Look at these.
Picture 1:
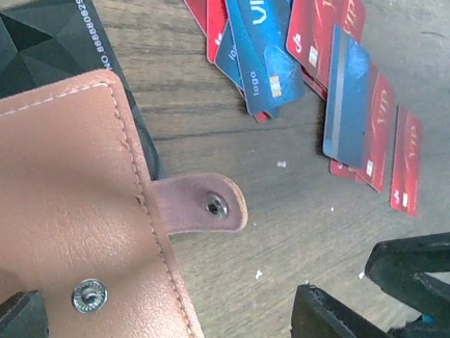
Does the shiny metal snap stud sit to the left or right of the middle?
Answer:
left
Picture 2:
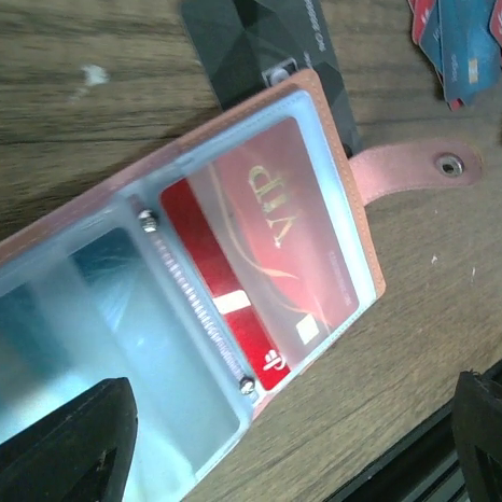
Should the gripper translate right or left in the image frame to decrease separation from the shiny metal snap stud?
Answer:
right
